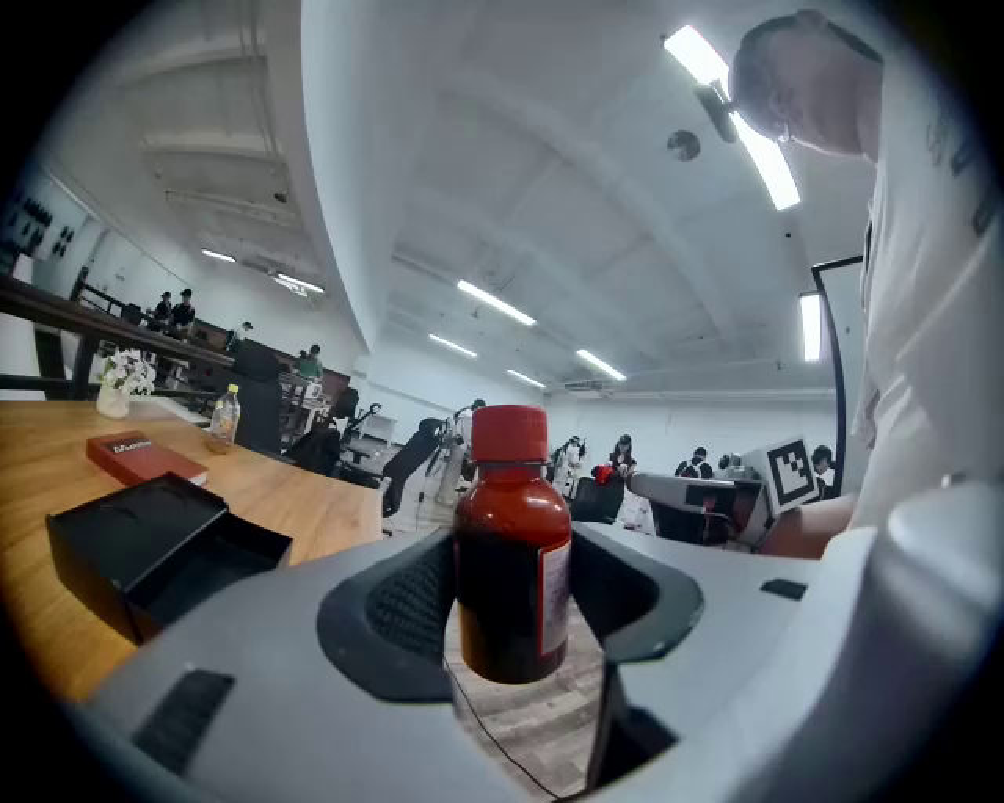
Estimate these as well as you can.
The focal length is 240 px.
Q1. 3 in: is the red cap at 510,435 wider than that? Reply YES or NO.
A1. NO.

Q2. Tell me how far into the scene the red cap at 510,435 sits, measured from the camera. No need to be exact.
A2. 4 in.

